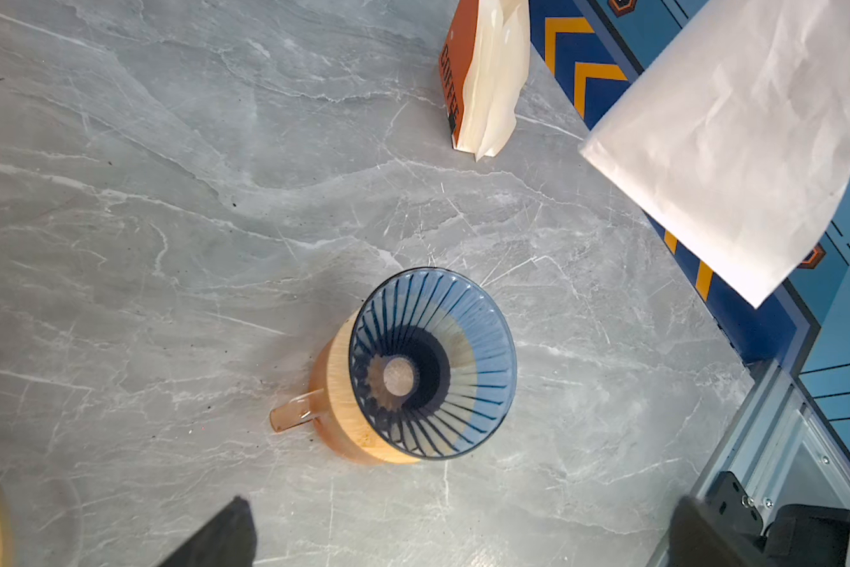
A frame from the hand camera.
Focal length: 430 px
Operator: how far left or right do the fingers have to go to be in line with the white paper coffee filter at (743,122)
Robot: 4.4 in right
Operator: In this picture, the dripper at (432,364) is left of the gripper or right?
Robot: left
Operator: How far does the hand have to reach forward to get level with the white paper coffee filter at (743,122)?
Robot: 4.5 in
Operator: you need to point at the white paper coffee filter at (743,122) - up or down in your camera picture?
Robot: up
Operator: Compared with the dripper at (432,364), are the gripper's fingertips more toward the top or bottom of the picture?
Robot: bottom
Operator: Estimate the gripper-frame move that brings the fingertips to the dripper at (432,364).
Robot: 0.8 in left, 3.6 in down and 6.8 in forward
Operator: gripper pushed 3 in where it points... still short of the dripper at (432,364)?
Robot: yes
